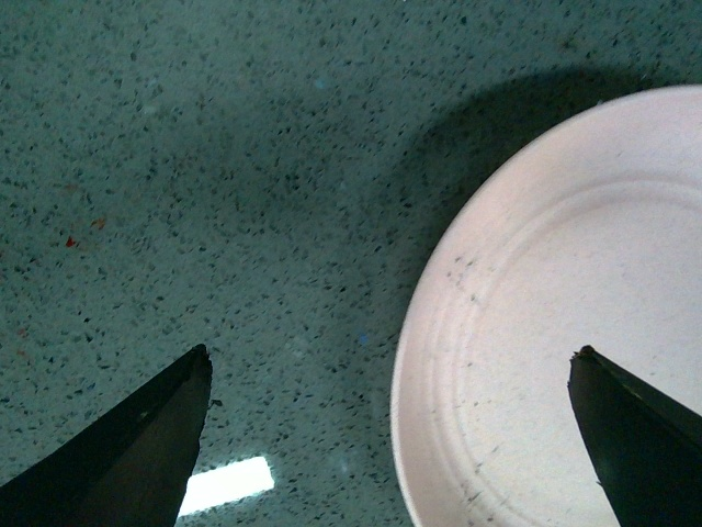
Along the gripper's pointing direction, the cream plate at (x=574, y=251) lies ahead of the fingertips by 77 mm.
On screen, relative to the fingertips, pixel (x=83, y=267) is higher.
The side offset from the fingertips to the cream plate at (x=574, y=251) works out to 81 mm to the right.
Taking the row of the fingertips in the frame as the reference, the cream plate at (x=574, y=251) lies above it.
